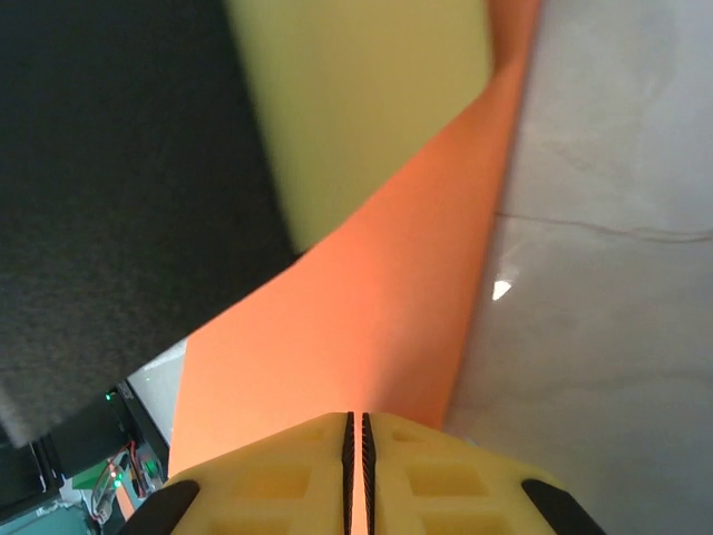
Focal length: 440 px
depth from camera for point [636, 475]
Round it.

0.07 m

depth from camera for point [449, 371]
Round it.

0.08 m

depth from camera for point [216, 197]
Round it.

0.04 m

depth from camera for point [616, 386]
Round it.

0.06 m

depth from camera for point [468, 232]
Round it.

0.07 m

depth from camera for point [283, 485]
Round it.

0.07 m

What's the depth of point [342, 490] in this frame? Round it.

0.07 m

Measure the straight-line distance from point [283, 485] to point [468, 232]. Round it.

0.05 m

